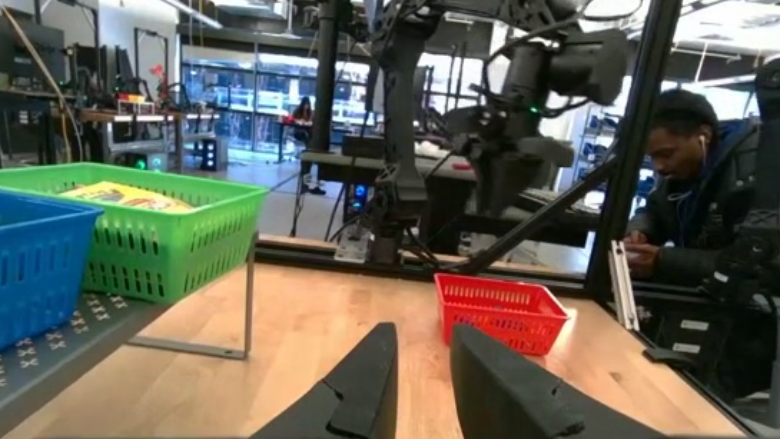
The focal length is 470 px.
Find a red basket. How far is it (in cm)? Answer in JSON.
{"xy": [530, 318], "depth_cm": 52.4}
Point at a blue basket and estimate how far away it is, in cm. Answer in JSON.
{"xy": [2, 269], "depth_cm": 18.2}
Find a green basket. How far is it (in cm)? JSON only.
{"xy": [161, 253], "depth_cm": 25.0}
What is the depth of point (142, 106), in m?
3.980
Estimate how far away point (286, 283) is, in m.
0.687
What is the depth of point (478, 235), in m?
1.094
